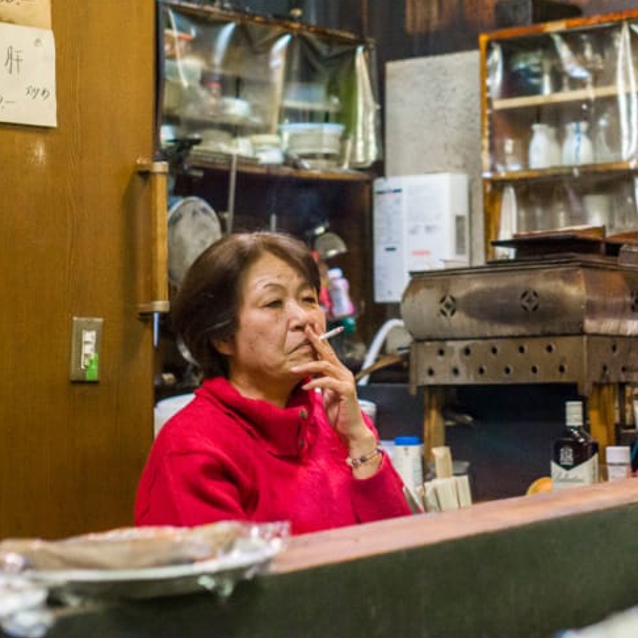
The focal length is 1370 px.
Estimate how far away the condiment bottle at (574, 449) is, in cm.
331.8
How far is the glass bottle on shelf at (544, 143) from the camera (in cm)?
598.8
